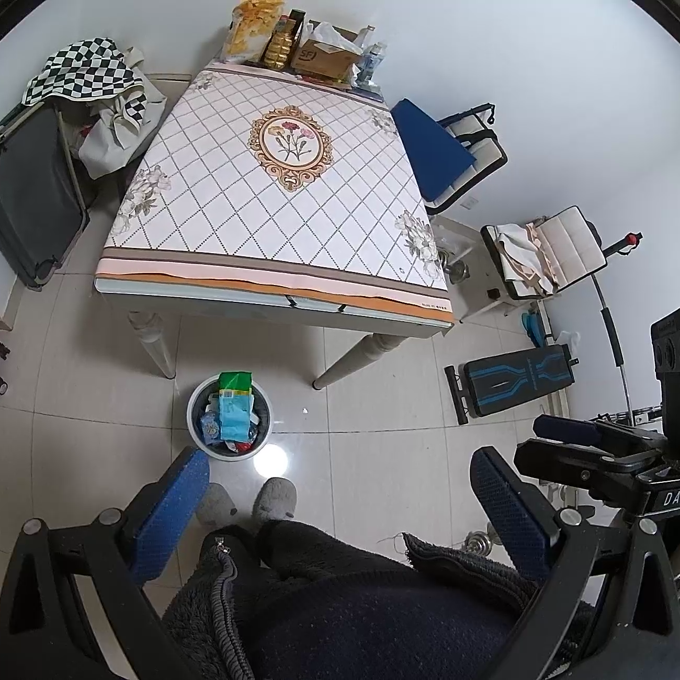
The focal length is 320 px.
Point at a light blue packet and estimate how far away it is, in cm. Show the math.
Location: (235, 415)
Edges: (217, 407), (252, 407)
Size in the image = 252 - 217 = 35 px
Actual size ≈ 9.8 cm
Depth = focal length × actual size / size in the image = 320 × 9.8 / 35 = 89.6 cm
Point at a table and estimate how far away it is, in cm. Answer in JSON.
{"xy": [278, 282], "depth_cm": 51.8}
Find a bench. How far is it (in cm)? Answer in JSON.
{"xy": [513, 378], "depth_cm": 157.4}
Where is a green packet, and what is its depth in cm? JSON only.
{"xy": [235, 380], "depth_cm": 86.8}
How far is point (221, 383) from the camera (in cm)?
85.2
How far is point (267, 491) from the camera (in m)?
1.046
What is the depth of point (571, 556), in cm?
5.3
